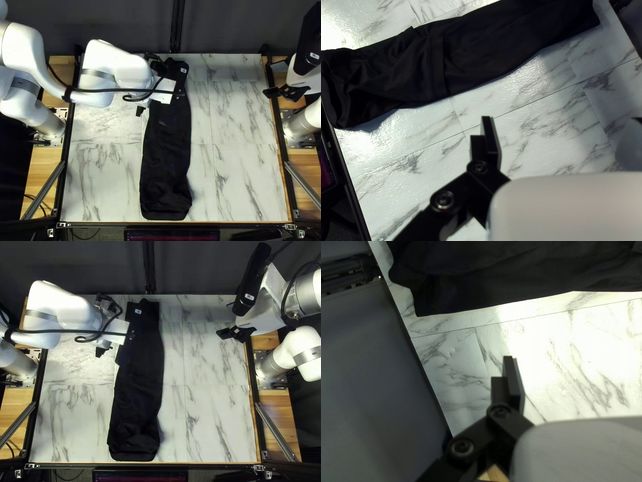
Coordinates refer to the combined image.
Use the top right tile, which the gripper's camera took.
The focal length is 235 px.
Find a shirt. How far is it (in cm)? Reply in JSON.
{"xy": [474, 53], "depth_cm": 58.8}
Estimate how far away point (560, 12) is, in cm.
55.9
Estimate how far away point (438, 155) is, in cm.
57.8
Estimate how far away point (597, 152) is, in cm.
54.8
